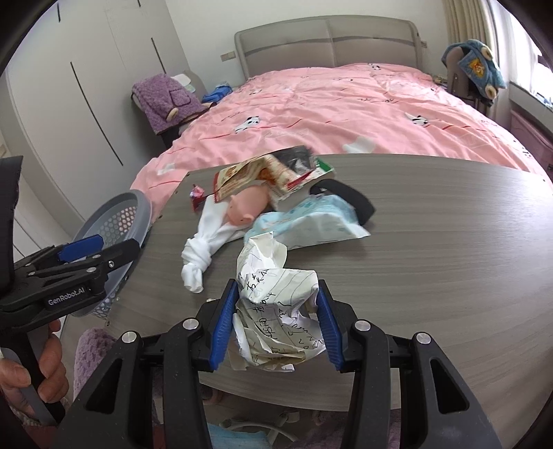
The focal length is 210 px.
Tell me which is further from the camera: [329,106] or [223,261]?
[329,106]

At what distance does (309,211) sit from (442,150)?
0.43 metres

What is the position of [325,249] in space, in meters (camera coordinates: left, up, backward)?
(-0.045, -0.017, -0.197)

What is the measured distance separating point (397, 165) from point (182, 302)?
31.6 cm

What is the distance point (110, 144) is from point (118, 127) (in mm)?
161

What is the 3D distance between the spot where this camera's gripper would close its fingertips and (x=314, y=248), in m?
0.08

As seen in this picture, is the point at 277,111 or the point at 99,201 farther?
the point at 99,201

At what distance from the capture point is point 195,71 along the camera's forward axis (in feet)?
6.12

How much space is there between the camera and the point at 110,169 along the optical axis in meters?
1.10

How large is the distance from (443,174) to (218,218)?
303 mm

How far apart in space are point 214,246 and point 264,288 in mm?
128

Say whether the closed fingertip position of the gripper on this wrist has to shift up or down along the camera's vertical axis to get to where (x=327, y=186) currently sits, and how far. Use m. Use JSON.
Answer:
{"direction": "up", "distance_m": 0.082}

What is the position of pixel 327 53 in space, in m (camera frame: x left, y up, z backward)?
(-0.478, 1.703, -1.451)

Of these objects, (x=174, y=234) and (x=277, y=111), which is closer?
(x=174, y=234)

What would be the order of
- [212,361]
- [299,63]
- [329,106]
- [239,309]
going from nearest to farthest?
1. [212,361]
2. [239,309]
3. [329,106]
4. [299,63]

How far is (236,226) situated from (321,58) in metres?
2.13

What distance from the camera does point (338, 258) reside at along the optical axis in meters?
0.19

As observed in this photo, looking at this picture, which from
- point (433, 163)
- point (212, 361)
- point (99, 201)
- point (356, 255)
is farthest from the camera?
point (99, 201)

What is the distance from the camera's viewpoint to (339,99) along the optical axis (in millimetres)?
662

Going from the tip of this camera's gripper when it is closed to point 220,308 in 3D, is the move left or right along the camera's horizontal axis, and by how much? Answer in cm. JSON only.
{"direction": "left", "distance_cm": 2.6}

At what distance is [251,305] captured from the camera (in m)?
0.10

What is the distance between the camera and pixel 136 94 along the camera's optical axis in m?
1.02

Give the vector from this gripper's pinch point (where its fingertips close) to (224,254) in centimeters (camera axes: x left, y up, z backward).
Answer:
(5.7, 1.2, -9.2)

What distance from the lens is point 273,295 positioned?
9.9 cm

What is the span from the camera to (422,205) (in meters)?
0.20

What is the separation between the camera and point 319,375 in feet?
0.41

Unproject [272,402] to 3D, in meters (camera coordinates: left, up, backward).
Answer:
(0.003, -0.125, -0.119)
